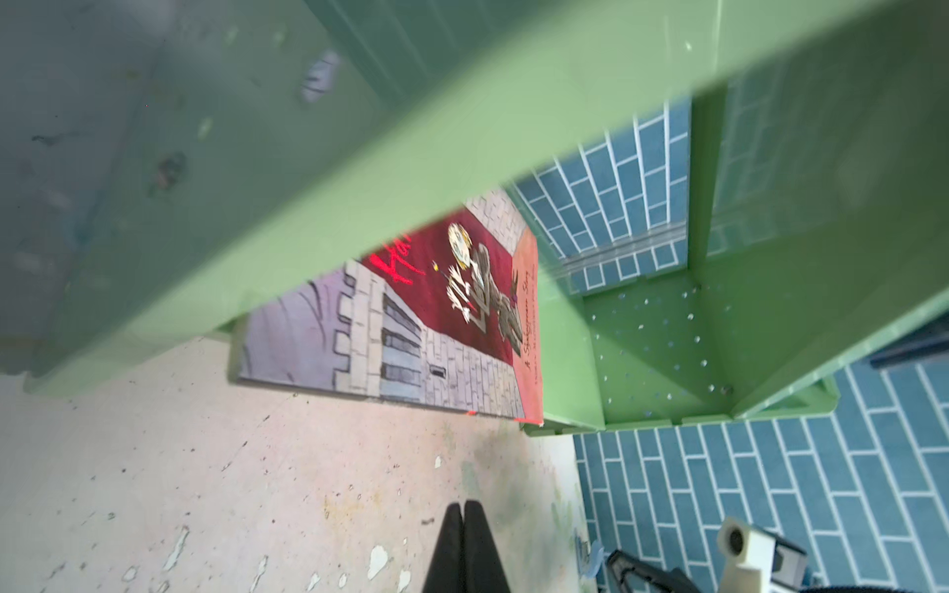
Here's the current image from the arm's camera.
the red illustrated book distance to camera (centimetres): 14.6
